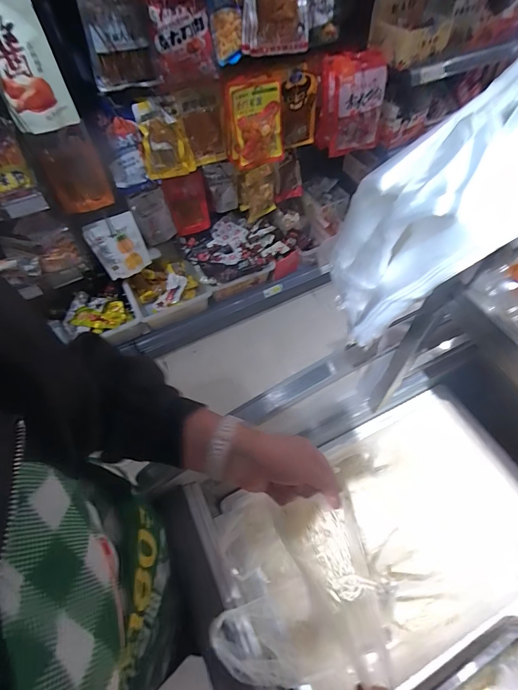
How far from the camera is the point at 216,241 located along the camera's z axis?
5.297 ft

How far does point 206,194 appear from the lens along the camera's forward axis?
1.472 metres

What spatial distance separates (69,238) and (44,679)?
1.328 meters

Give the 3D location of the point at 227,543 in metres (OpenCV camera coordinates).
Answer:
(-0.048, 0.306, 0.547)

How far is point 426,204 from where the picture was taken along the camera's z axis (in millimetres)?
271

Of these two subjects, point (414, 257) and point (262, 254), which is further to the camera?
point (262, 254)

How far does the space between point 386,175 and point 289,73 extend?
107.7cm

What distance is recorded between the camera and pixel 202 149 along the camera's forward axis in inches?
49.68

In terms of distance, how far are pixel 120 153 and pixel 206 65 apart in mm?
379

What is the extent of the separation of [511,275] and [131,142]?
3.984ft

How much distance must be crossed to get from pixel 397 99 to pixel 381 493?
1241 mm

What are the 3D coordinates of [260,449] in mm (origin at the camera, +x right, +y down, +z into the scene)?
(2, 108, 364)

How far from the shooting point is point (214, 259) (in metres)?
1.504

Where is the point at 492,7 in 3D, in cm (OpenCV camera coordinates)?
(70.2, -101.5, 106.4)

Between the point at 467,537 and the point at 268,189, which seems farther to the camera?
the point at 268,189

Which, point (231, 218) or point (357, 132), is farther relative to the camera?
point (231, 218)

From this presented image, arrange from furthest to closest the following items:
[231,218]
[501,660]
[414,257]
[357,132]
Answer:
[231,218]
[357,132]
[501,660]
[414,257]

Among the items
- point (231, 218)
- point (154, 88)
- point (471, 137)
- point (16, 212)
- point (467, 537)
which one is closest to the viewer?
point (471, 137)

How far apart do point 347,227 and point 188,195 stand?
1223mm

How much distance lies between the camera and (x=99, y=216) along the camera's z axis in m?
1.244

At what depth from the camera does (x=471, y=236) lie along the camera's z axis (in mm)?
274

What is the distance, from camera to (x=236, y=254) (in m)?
1.501

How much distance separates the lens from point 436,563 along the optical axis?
2.631ft
